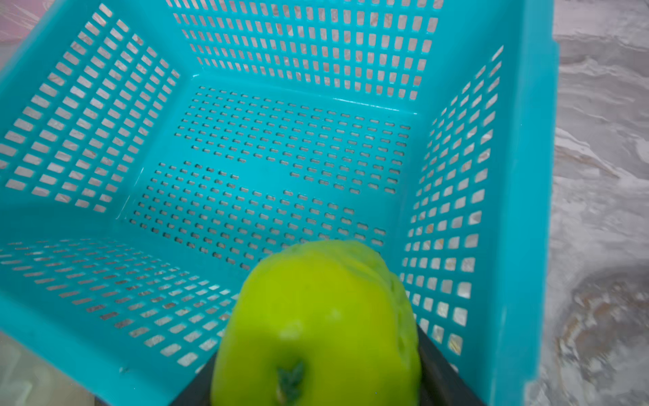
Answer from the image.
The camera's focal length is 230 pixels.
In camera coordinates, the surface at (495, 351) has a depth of 8 centimeters.
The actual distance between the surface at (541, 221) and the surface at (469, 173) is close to 5 centimeters.
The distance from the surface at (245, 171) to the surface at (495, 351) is 23 centimeters.
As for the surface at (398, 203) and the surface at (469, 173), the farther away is the surface at (398, 203).
